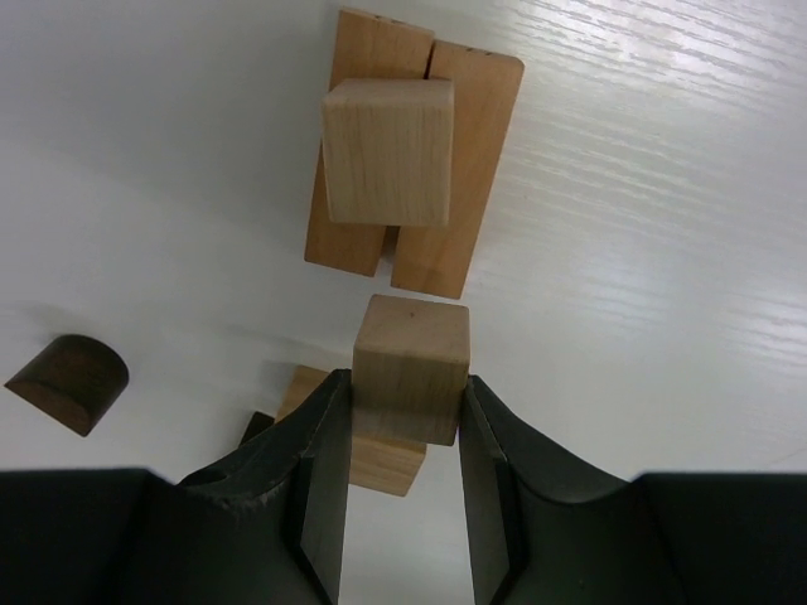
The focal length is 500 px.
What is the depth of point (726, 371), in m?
0.19
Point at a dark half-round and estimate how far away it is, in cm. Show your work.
Pixel: (69, 382)
Edge pixels: (39, 352), (108, 407)
Apparent span = sqrt((108 - 39)^2 + (407 - 352)^2) = 88 px
Real span ≈ 3.4 cm
Depth = focal length * real span / apparent span = 500 * 3.4 / 88 = 19.3 cm
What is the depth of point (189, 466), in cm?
25.3
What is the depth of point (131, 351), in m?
0.21
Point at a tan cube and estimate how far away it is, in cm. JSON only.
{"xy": [387, 151], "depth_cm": 11.4}
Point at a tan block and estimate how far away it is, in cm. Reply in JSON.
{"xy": [382, 463], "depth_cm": 19.3}
